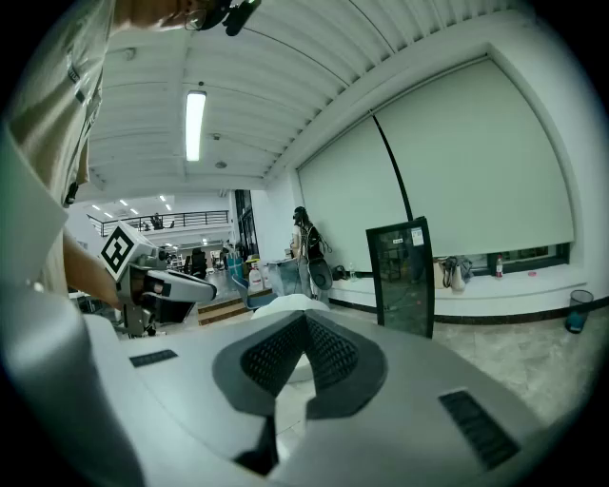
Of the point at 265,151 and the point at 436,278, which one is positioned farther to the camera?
the point at 265,151

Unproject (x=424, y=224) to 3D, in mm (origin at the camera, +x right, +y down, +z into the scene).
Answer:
(713, -92, 709)

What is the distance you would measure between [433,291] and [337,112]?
228.0 cm

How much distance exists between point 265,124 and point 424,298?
8.978ft

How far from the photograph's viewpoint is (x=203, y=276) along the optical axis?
3.094 m

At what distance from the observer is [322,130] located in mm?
1841

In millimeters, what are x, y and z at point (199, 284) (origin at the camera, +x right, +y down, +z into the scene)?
(-156, 66, 179)

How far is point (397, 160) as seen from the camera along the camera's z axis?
138.2cm

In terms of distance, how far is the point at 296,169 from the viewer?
279.0 centimetres

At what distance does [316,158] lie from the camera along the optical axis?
234.3 cm

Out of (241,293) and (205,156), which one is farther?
(205,156)

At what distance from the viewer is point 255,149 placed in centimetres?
233.6

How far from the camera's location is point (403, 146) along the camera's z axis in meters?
1.279

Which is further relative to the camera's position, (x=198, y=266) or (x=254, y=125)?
(x=198, y=266)

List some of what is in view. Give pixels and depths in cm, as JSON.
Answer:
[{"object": "fridge", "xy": [404, 277], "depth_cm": 77.5}]

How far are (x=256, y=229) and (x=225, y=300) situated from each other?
2.404 meters

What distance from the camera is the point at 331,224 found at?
228.8cm

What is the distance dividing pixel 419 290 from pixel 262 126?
2.708 m
